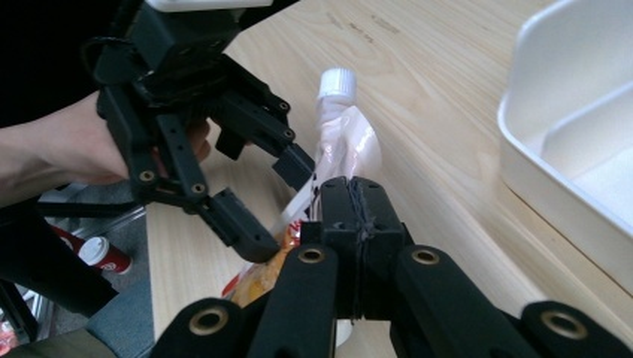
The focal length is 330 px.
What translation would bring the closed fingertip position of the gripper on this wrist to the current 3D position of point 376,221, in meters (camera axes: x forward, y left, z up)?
(-0.034, -0.006, -0.004)

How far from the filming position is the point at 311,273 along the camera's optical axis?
0.212 feet

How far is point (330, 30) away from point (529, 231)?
0.29 m

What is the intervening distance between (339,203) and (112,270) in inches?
48.84

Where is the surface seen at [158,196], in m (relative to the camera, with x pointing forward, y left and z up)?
(0.150, 0.073, -0.008)

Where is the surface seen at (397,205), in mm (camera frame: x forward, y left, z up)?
(216, -54, -17)

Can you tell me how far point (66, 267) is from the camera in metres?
0.41

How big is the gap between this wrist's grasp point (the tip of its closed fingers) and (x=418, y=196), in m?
0.12

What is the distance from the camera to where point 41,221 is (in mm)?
372

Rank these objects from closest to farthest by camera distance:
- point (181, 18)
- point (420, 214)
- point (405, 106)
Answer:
1. point (181, 18)
2. point (420, 214)
3. point (405, 106)

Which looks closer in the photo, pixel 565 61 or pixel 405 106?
pixel 565 61

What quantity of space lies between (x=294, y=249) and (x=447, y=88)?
236mm

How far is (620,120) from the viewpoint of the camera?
163 mm

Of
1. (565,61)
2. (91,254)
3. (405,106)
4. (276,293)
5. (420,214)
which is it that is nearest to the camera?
(276,293)

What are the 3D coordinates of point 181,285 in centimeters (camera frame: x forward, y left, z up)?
(22.9, 9.6, -7.6)

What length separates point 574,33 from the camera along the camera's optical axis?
155mm

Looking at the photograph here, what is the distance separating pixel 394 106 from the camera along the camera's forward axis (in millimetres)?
267

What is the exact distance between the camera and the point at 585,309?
0.504 feet

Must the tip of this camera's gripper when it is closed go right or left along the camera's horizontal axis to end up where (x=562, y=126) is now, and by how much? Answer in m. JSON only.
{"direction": "right", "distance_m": 0.100}

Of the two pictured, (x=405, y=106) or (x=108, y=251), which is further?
(x=108, y=251)

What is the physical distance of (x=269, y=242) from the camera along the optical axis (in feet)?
0.50

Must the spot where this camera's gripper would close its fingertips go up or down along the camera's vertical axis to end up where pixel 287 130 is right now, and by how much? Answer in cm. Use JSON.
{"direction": "up", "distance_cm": 3.6}

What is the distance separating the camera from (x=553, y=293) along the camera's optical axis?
161mm

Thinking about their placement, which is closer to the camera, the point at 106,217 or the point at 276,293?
the point at 276,293

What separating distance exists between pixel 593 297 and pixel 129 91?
251mm

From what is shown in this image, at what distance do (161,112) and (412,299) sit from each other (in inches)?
6.20

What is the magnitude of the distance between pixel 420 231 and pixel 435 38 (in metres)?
0.20
